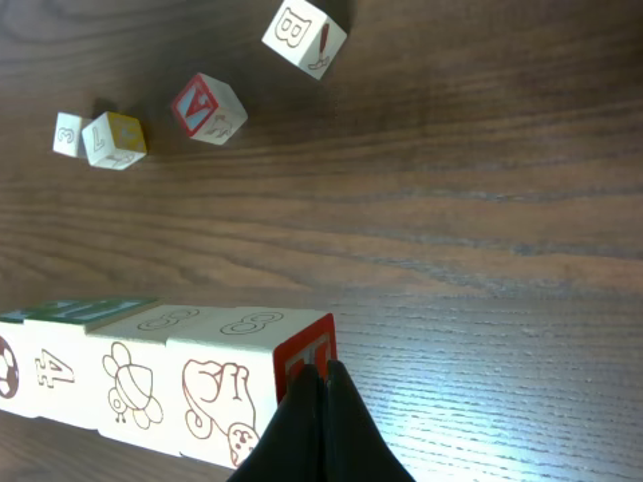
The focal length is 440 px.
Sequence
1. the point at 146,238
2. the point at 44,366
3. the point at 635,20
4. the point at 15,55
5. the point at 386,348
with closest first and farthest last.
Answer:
the point at 44,366 → the point at 635,20 → the point at 386,348 → the point at 146,238 → the point at 15,55

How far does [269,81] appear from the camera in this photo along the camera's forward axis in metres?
0.277

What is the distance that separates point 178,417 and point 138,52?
31.3cm

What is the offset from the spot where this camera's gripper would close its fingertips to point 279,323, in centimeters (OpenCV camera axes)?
(-0.8, -1.5, 0.9)

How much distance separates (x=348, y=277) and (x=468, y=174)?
0.087 meters

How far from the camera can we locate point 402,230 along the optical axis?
0.241 meters

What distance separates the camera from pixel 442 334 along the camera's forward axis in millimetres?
233

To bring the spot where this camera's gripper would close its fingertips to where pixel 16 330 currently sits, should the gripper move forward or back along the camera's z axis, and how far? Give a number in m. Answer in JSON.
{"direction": "forward", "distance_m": 0.030}

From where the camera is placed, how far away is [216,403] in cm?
9.4

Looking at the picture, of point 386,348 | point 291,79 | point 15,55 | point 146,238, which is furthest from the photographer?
point 15,55

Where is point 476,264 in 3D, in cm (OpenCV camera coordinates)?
(7.9, 1.2, 22.5)

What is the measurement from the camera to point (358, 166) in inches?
9.91

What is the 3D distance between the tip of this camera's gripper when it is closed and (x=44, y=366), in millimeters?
81

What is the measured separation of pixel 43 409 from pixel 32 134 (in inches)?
14.16

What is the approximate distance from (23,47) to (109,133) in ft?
0.625

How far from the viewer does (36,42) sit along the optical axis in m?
0.385

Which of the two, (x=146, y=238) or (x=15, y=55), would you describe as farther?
(x=15, y=55)

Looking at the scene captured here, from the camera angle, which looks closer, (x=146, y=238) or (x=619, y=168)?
(x=619, y=168)

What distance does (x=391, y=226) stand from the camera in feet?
0.800

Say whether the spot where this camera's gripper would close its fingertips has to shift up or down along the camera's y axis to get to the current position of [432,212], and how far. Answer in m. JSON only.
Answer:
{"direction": "up", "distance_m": 0.050}

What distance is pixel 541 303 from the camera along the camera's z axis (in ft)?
0.695

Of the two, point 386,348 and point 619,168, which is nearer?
point 619,168

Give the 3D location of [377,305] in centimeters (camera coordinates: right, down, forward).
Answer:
(3.2, 3.7, 24.9)

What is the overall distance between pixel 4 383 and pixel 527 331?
217 mm

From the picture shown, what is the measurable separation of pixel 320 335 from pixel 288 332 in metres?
0.011

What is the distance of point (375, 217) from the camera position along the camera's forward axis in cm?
24.8

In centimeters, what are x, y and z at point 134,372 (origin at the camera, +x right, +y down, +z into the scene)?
(-4.5, 3.2, 10.4)
